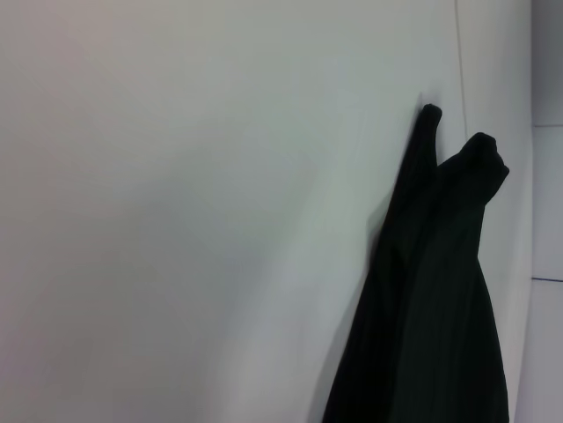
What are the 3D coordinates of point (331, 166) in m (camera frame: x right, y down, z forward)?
(0.020, -0.018, 0.195)

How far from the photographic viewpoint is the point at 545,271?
119.4 cm

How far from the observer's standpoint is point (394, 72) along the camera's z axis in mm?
257

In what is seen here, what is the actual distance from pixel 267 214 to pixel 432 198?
5.87 inches

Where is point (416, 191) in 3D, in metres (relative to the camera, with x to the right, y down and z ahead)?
(0.074, -0.012, 0.282)

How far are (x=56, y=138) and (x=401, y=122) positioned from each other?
0.21 m

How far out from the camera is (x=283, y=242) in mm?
164

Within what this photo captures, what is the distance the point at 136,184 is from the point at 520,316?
102.0 centimetres

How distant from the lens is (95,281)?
3.87 inches

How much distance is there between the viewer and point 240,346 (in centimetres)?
14.5

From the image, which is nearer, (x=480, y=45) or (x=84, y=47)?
(x=84, y=47)

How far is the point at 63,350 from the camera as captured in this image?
9.3 centimetres

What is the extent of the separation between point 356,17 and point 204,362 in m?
0.14

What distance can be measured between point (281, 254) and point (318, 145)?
43 millimetres

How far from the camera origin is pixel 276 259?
0.16 metres

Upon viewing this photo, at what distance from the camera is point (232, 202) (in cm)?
13.7

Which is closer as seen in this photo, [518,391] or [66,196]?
[66,196]

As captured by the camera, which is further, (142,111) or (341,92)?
(341,92)

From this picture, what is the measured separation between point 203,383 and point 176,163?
54 mm

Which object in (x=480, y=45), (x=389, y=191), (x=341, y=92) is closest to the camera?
(x=341, y=92)

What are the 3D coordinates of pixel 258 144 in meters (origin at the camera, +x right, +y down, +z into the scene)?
(-0.005, -0.019, 0.148)

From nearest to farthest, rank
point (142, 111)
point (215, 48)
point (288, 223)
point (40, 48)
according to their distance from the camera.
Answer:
point (40, 48)
point (142, 111)
point (215, 48)
point (288, 223)

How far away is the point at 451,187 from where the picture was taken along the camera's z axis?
291 mm
